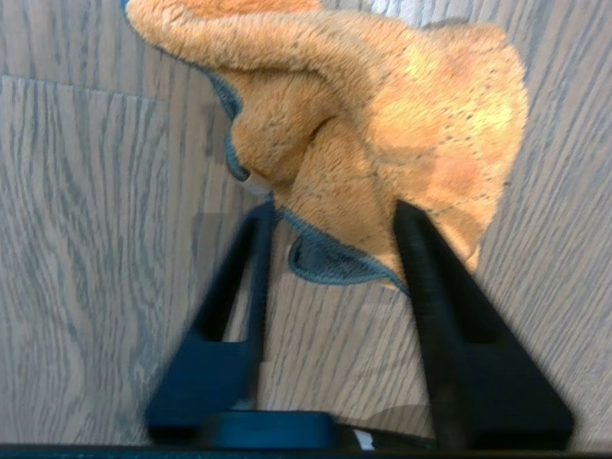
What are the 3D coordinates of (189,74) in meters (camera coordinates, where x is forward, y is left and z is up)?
(0.182, 0.054, 0.071)

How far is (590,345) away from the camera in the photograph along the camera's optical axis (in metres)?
0.25

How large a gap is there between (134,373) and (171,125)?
16.0cm

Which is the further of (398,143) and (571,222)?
(571,222)

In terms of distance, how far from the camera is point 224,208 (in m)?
0.21

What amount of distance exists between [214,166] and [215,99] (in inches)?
1.28

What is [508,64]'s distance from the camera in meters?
0.14

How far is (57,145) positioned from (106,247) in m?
0.06

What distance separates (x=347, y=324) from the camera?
9.47 inches

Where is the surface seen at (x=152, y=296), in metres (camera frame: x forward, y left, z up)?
(0.230, 0.089, -0.038)

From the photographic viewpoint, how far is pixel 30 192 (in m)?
0.20

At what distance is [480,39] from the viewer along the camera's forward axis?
0.15m

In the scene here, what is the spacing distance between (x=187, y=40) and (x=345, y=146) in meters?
0.07

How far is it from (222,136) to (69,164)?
7.8cm

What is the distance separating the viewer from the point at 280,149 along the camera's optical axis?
0.16 m

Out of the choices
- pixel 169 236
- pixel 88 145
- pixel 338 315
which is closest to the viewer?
pixel 88 145

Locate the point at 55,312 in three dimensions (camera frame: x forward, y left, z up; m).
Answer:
(0.233, 0.149, -0.049)

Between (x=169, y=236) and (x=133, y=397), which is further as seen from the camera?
(x=133, y=397)

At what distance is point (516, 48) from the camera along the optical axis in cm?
18.0

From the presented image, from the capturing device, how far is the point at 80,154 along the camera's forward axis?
195 millimetres

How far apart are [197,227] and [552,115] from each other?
0.19m

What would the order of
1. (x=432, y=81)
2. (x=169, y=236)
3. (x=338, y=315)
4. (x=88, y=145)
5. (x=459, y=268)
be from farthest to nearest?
(x=338, y=315) → (x=169, y=236) → (x=88, y=145) → (x=432, y=81) → (x=459, y=268)

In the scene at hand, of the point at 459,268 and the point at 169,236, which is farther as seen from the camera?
the point at 169,236
